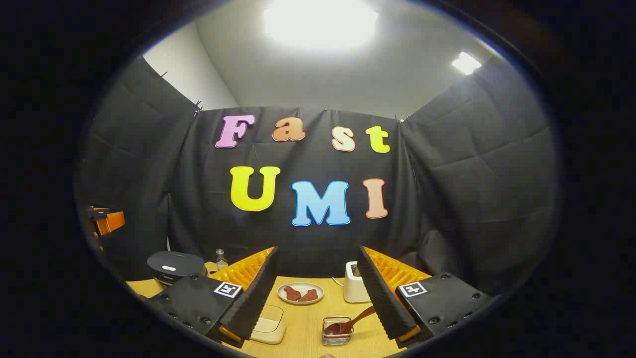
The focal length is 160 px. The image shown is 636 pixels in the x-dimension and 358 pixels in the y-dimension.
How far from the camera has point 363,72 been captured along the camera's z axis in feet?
5.78

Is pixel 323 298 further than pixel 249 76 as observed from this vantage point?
No

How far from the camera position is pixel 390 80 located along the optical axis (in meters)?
1.79

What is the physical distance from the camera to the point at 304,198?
992mm

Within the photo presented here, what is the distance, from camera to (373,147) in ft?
3.87

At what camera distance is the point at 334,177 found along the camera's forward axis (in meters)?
1.06

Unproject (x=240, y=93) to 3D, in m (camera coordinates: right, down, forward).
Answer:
(-1.505, -1.980, 2.338)

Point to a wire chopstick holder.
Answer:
[337,331]

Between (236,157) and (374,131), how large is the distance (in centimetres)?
112.9

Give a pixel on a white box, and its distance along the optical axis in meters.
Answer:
(354, 290), 0.440 meters

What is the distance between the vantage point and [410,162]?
1.09 metres

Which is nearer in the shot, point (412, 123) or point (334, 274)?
point (334, 274)

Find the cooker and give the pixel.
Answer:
(173, 266)

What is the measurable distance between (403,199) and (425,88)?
2.39 metres

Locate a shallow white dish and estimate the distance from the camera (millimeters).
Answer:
(301, 300), 476 millimeters

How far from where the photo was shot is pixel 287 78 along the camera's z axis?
79.42 inches

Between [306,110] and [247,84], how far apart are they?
195.9cm

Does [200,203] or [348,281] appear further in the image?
[200,203]

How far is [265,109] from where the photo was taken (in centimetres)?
118.5

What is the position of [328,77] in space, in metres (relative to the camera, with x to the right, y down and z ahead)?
(0.161, -1.870, 1.950)

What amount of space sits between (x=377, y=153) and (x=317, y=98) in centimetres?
202.8
